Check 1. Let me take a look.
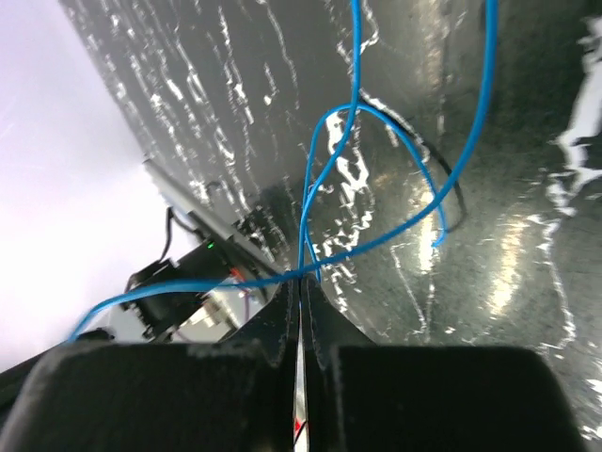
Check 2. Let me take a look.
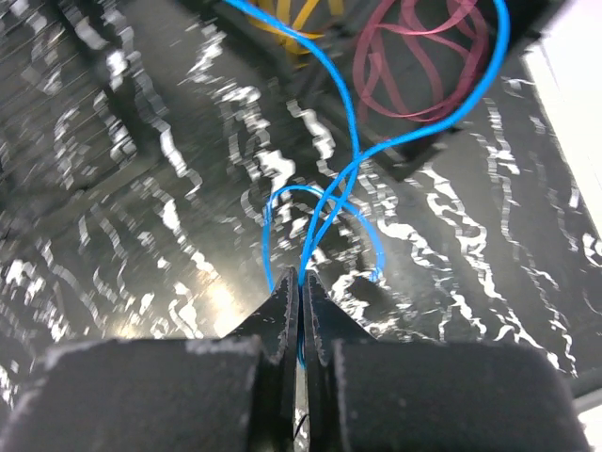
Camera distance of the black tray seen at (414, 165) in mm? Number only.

317

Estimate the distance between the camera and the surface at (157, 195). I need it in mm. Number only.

387

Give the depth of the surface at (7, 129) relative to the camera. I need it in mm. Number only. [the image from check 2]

384

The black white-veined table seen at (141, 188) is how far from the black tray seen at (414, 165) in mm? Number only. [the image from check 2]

276

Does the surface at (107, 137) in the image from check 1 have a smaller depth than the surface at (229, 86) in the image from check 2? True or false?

False.

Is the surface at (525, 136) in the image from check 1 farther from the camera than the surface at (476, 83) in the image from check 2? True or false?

False.

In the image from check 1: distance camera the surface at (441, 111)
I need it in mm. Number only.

125

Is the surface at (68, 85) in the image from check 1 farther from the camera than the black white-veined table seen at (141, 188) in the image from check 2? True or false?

True.

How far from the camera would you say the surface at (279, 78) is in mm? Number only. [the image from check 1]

189

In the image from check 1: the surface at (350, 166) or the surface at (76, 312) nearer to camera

surface at (350, 166)

